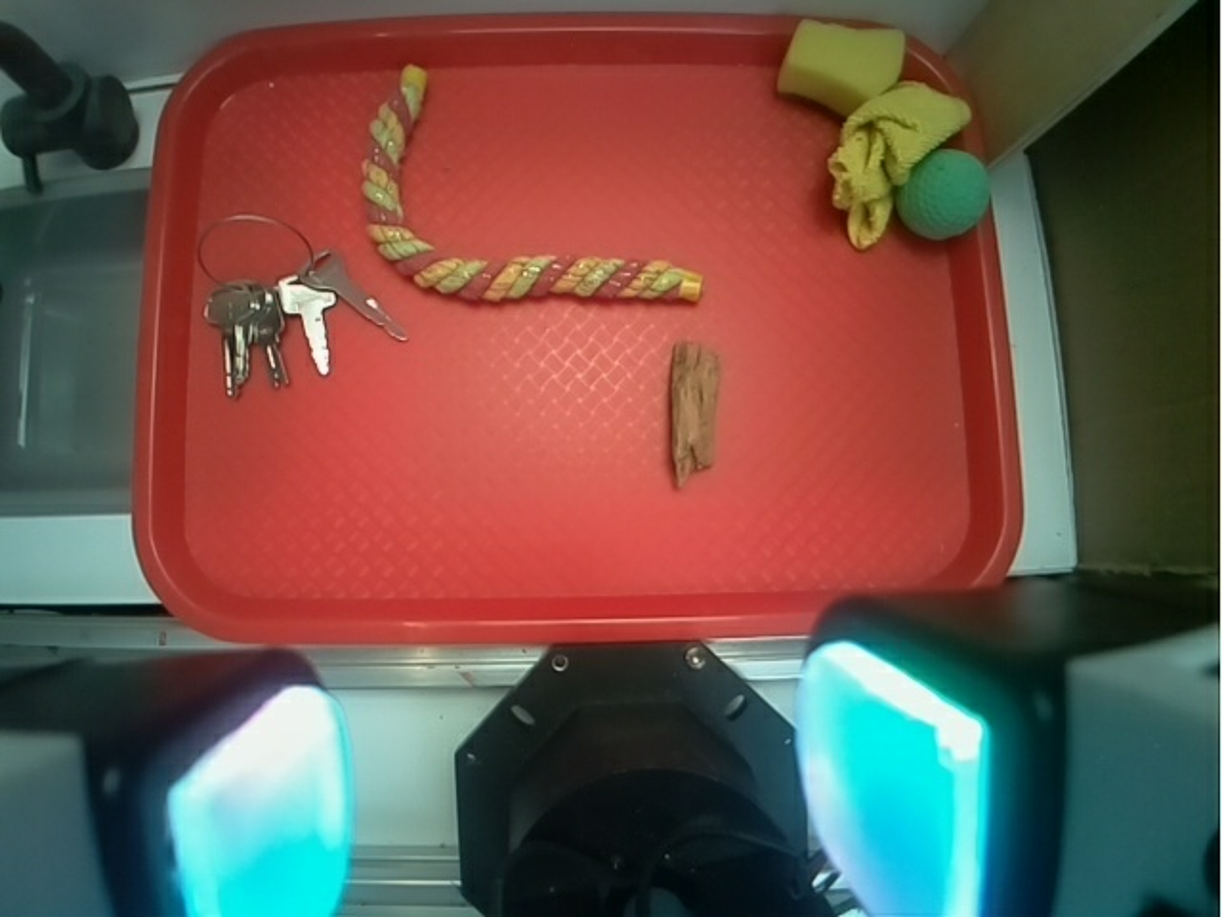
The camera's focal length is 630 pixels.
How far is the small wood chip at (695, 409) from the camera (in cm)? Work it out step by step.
Actual span ~ 6.0 cm
Edge pixels: (695, 342), (695, 472)
Span in the image = 472 - 342 = 130 px
Depth = focal length * actual span / span in the image = 630 * 6.0 / 130 = 29.1 cm
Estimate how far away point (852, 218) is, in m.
0.293
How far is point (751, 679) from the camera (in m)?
0.287
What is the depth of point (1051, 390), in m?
0.302
